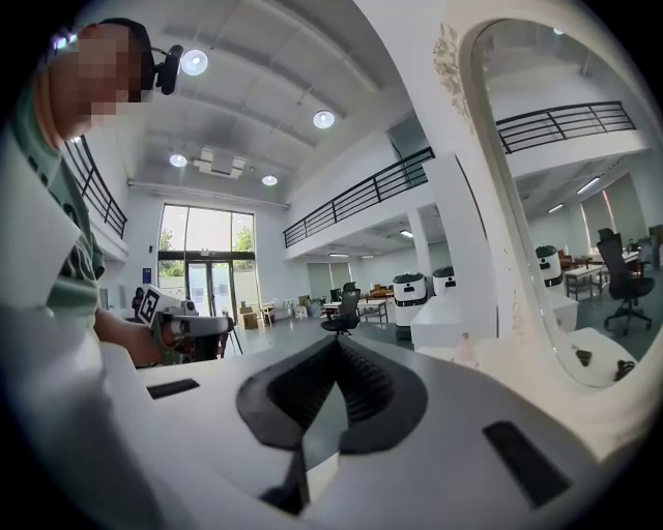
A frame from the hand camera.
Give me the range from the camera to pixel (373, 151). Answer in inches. 149.5in, roughly.
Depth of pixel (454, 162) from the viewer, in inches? It's 32.3in away.
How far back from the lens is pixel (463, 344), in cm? 49.1cm from the camera.
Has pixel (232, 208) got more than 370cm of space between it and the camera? yes
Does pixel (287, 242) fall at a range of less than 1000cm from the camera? yes
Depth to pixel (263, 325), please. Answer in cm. Close to 491.7cm.
